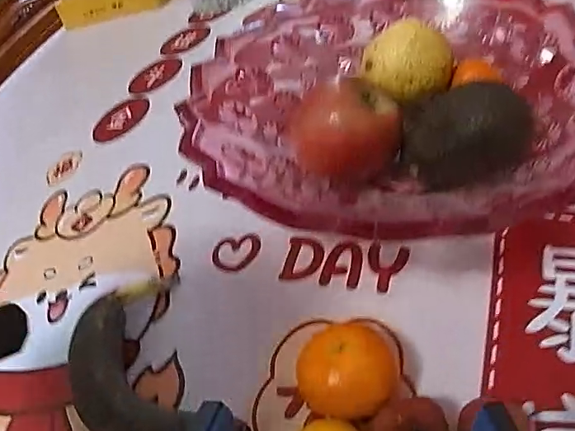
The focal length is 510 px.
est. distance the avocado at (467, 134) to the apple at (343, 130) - 67 mm
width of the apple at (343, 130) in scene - 62 mm
